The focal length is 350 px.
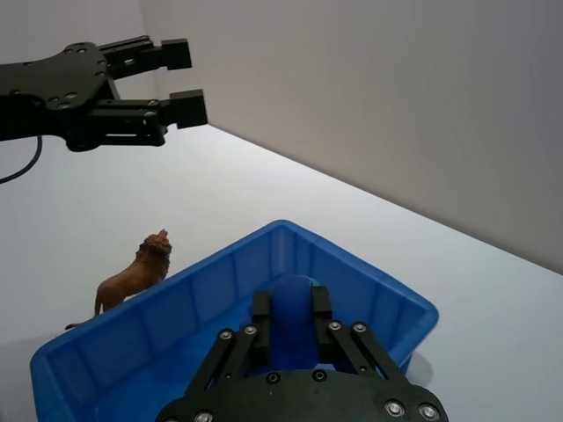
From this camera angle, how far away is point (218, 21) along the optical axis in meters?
0.660

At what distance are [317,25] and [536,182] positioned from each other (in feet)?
1.187

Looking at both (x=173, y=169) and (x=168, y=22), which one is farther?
(x=168, y=22)

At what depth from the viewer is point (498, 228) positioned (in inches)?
17.15

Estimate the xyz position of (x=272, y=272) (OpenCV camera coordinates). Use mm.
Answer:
(-8, 68, 380)

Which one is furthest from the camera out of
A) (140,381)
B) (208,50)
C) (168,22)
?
(168,22)

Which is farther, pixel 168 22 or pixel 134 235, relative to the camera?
pixel 168 22

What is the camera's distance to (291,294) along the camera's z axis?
0.164m

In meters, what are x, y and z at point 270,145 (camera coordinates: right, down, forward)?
(-0.018, -0.131, 0.686)

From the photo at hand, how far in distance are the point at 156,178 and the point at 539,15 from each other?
0.549m

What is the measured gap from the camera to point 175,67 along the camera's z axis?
25.1cm

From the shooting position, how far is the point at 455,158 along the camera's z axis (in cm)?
44.3

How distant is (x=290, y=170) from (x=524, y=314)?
0.388 metres

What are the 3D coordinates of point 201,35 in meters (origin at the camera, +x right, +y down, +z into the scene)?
(-0.161, -0.365, 0.713)

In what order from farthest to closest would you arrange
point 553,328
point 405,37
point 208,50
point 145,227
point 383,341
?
point 208,50, point 145,227, point 405,37, point 553,328, point 383,341

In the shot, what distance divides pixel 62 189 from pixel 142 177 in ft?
0.420

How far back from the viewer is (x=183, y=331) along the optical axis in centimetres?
31.5

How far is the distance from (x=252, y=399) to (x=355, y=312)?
23.9cm

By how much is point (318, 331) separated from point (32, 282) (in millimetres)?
392

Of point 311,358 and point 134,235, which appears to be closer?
point 311,358

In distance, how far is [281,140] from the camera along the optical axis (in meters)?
0.661

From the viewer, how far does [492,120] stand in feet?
1.302

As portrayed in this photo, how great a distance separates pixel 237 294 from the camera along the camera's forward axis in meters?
0.350
